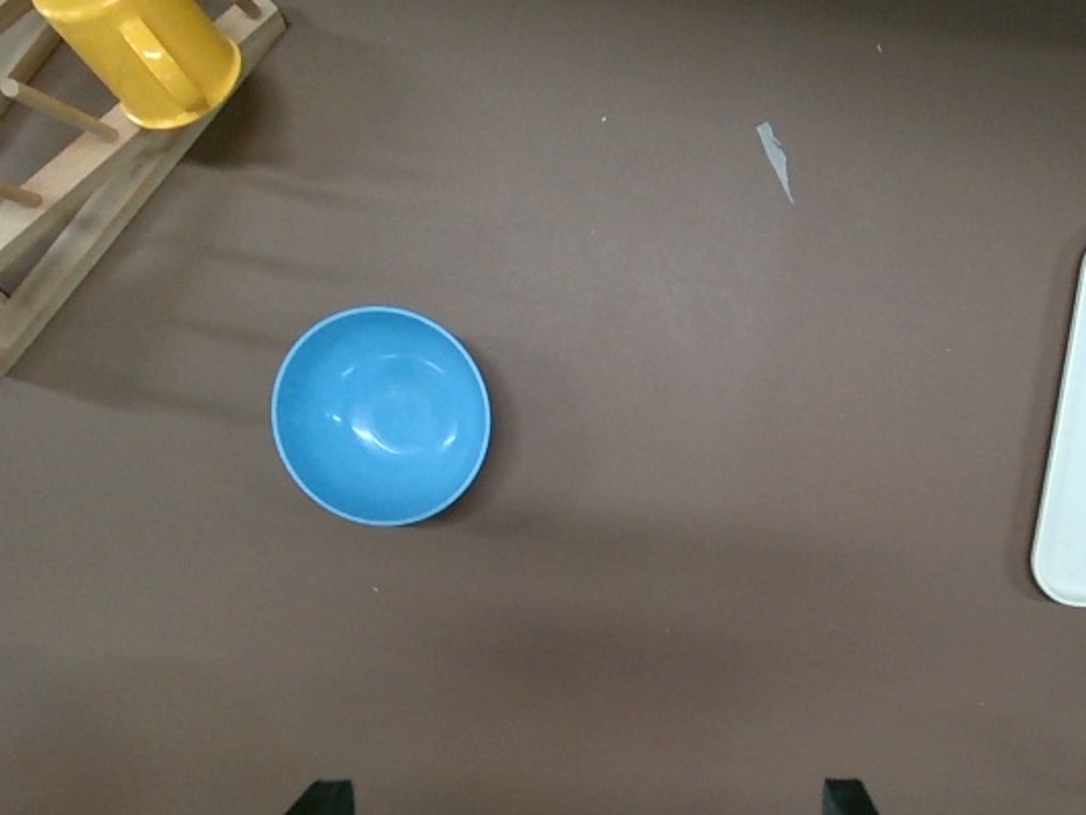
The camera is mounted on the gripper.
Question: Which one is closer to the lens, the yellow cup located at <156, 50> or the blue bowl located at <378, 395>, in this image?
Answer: the yellow cup

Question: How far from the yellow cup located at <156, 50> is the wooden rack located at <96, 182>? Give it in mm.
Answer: about 103 mm

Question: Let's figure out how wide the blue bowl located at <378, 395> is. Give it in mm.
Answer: about 134 mm

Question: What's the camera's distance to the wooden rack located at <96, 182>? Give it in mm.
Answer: about 469 mm

